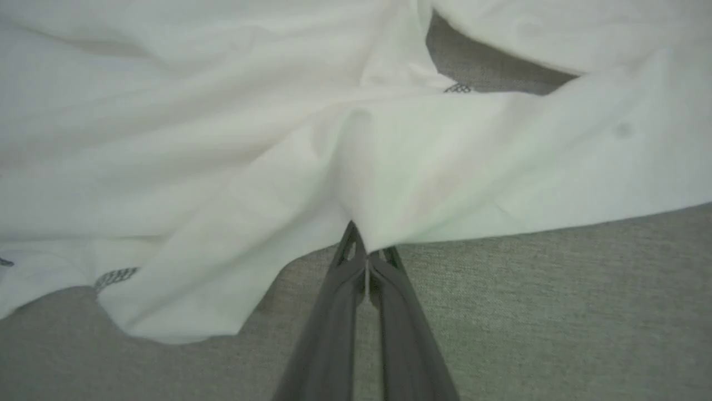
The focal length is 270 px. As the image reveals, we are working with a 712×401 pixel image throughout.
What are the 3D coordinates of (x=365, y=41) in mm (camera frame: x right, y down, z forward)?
(4, -63, 108)

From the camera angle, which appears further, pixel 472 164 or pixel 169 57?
pixel 169 57

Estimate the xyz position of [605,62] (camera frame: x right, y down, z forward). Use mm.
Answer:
(94, -52, 100)

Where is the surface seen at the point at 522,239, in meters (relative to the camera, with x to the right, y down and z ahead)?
(0.068, 0.016, 0.113)

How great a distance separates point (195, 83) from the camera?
11.1 cm

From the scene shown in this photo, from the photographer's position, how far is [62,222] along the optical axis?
0.371 feet

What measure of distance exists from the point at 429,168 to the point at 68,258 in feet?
0.557

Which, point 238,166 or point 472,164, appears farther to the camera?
point 238,166

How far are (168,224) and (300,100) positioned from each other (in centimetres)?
7.6

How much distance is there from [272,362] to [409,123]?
0.371ft

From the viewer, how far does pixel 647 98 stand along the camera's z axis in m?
0.096

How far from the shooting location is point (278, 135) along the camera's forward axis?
0.360 feet

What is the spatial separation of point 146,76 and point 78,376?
6.03 inches

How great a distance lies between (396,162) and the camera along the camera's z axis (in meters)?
0.096

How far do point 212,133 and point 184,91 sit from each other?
23 mm

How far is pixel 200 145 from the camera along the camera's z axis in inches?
4.33

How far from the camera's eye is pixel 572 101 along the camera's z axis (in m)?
0.091

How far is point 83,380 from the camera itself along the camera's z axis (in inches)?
5.07

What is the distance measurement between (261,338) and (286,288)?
0.080ft

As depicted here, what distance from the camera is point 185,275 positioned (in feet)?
0.319

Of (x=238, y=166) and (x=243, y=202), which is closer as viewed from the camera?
(x=243, y=202)
